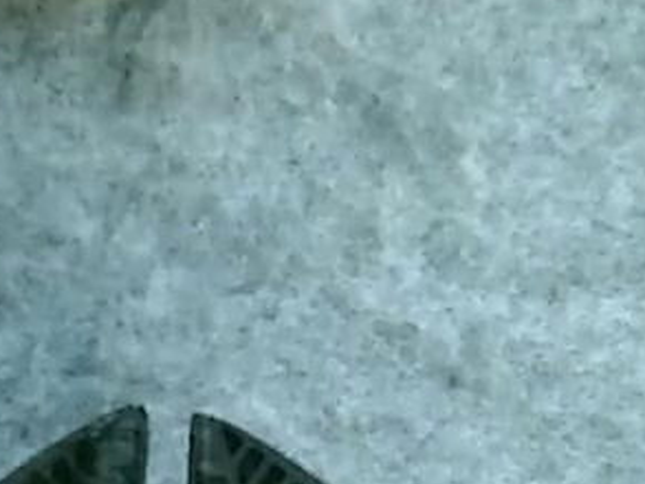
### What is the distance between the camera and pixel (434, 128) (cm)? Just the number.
13.8

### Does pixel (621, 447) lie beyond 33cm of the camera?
no

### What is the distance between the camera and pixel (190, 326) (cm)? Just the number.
12.9

